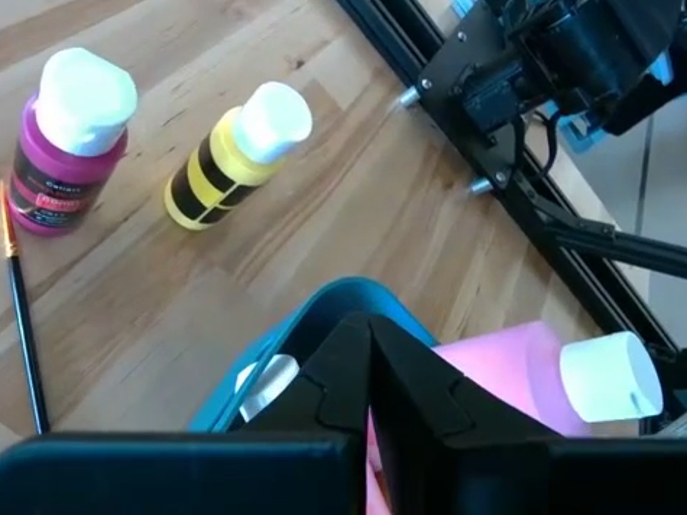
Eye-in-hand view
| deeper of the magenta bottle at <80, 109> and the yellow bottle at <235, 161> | The yellow bottle |
